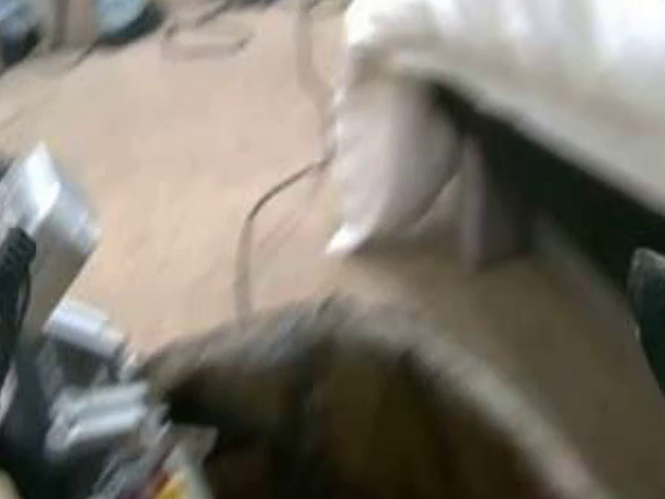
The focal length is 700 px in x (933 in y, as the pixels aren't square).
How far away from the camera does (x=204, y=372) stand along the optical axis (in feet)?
1.083

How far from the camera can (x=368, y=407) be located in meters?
0.361

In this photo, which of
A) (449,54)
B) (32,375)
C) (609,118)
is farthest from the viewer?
(449,54)

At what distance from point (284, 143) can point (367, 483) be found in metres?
1.132

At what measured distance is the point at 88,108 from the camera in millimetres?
1757

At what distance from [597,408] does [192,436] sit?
2.189 ft

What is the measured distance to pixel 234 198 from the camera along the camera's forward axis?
4.403 ft

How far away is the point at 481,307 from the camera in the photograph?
40.64 inches

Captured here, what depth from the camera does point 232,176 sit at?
1410mm

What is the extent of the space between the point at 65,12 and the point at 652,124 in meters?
2.053

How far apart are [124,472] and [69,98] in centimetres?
168.4

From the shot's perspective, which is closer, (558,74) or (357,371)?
(357,371)

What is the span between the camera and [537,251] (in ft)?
3.578

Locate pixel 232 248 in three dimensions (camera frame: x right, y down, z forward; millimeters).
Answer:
(-177, -1, 1217)

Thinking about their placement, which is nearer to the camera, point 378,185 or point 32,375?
point 32,375

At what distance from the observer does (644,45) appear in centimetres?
52.1

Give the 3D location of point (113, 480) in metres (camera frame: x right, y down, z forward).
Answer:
(-0.095, 0.075, 0.293)

